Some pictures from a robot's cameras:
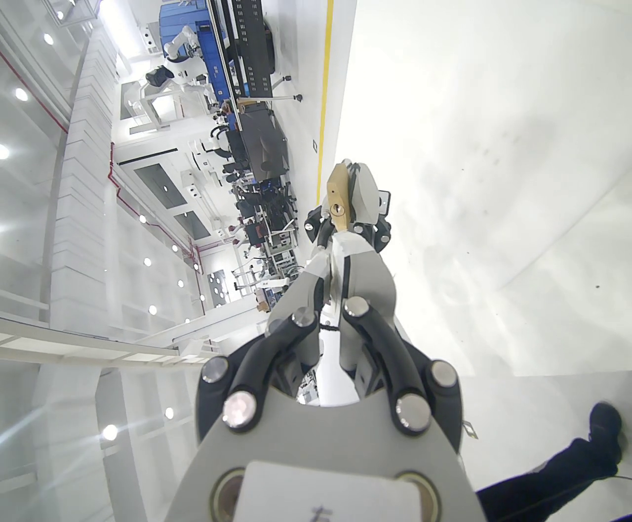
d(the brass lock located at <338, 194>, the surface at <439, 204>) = 250 millimeters.
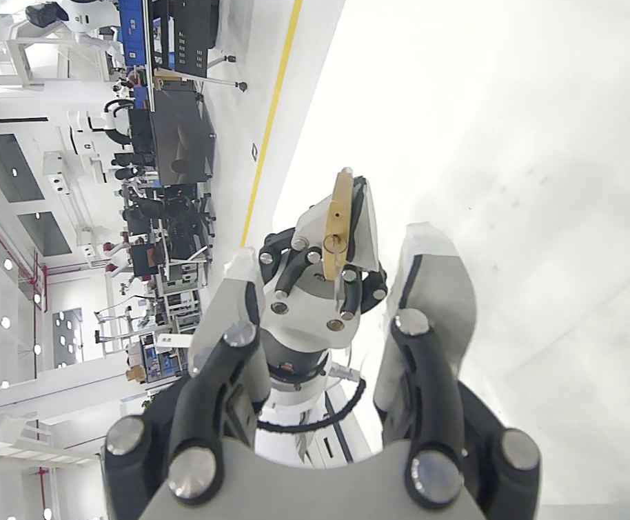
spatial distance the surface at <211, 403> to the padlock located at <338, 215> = 109 millimeters.
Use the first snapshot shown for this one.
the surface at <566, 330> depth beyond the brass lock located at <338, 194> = 75 millimeters.
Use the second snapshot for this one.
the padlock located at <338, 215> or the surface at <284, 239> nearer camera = The padlock located at <338, 215>.
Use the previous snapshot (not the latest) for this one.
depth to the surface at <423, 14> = 269 millimeters.
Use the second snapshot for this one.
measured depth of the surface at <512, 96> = 266 millimeters.
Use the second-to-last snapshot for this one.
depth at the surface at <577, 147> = 190 millimeters.
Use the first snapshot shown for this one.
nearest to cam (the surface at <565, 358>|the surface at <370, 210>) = The surface at <370, 210>.
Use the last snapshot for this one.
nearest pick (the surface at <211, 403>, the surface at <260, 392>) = The surface at <211, 403>.
